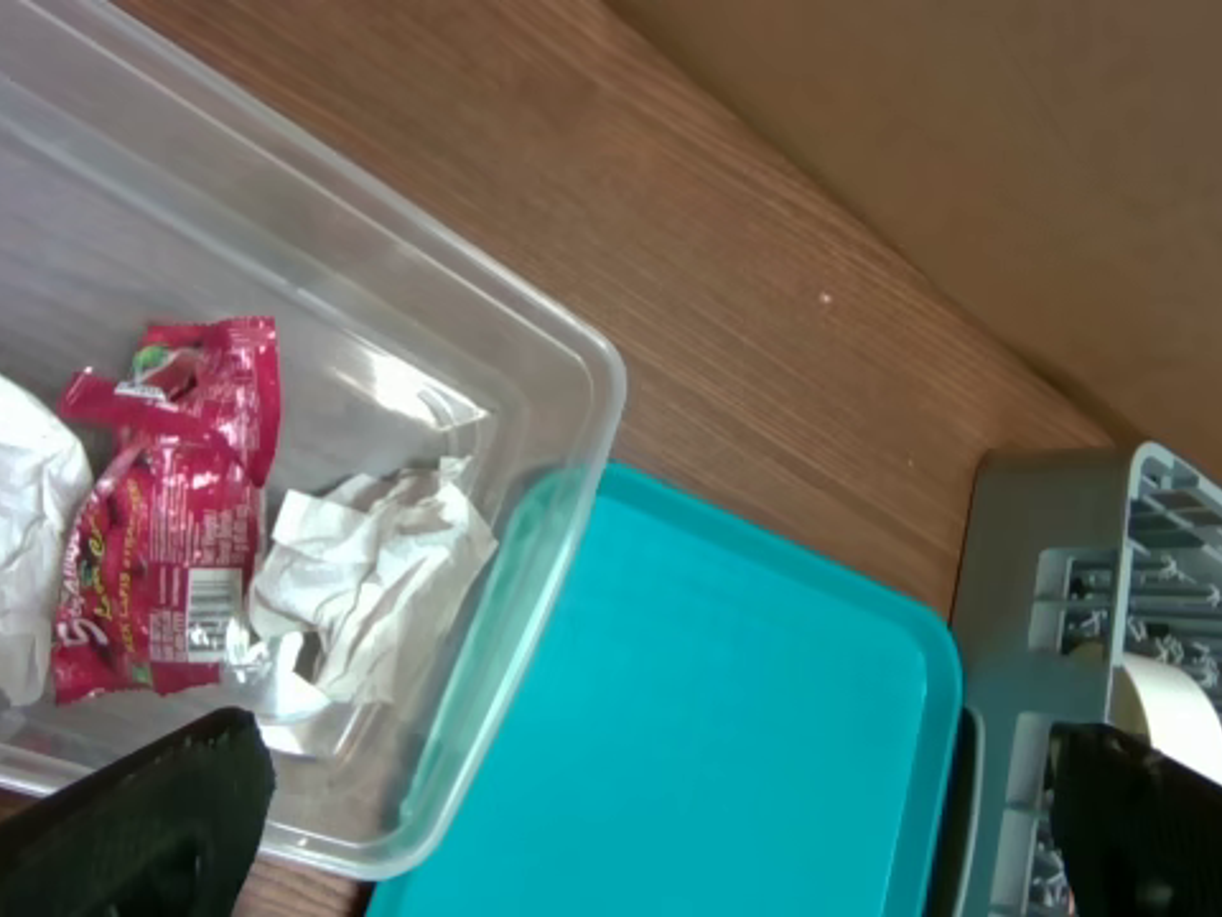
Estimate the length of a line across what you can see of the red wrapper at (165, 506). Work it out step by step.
True size ~ 12.4 cm
Edges: (160, 692), (171, 327)
Apparent size = sqrt((171 - 160)**2 + (692 - 327)**2) = 365 px
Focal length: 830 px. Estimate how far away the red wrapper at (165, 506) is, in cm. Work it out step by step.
Depth = focal length * true size / apparent size = 830 * 12.4 / 365 = 28.2 cm
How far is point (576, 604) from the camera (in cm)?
38.6
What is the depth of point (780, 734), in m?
0.438
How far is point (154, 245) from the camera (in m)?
0.310
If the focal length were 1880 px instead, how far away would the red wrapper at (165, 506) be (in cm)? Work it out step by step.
Depth = focal length * true size / apparent size = 1880 * 12.4 / 365 = 63.9 cm
